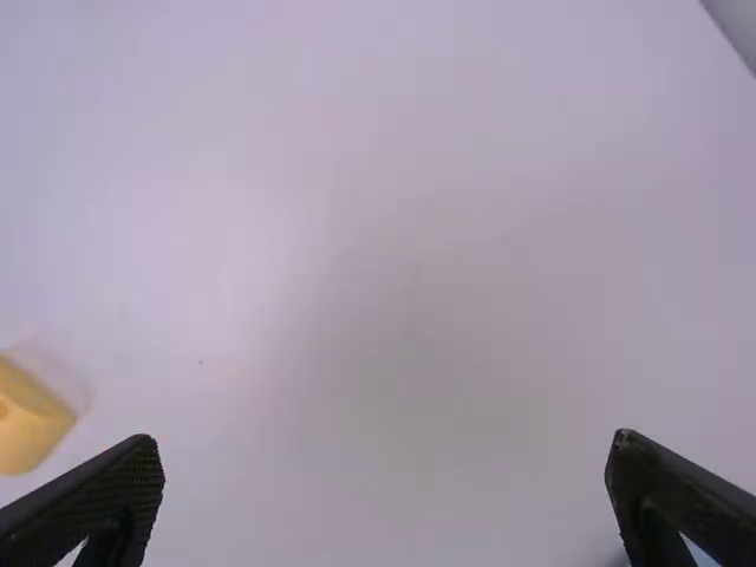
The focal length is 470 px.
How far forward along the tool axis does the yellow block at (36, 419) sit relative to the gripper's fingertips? 9.0 cm
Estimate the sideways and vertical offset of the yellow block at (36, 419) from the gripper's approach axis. Left 15.7 cm, then down 7.1 cm
